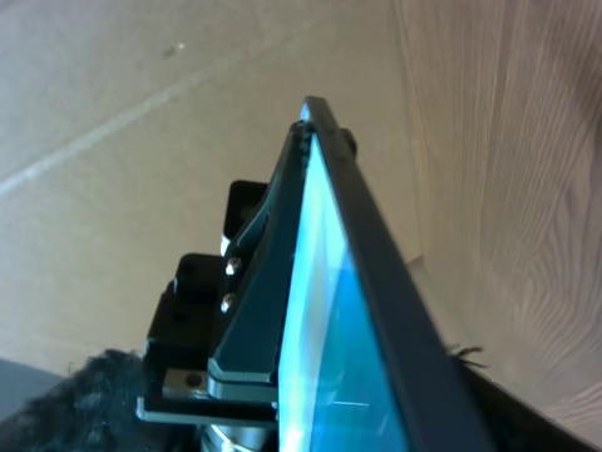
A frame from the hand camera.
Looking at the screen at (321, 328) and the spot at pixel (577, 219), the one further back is the spot at pixel (577, 219).
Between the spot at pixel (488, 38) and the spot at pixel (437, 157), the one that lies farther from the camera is the spot at pixel (437, 157).
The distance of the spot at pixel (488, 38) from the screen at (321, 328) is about three hundred twenty millimetres.
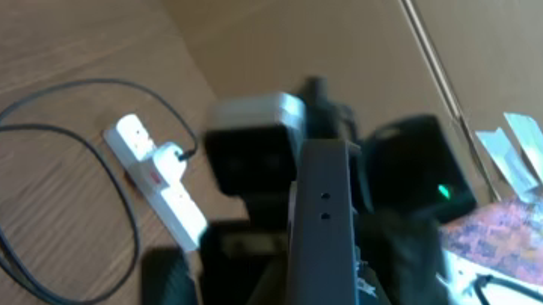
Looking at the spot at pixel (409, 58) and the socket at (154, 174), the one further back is the spot at pixel (409, 58).
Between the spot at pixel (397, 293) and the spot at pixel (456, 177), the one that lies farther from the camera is the spot at pixel (456, 177).
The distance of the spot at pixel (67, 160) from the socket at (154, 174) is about one hundred nine millimetres.
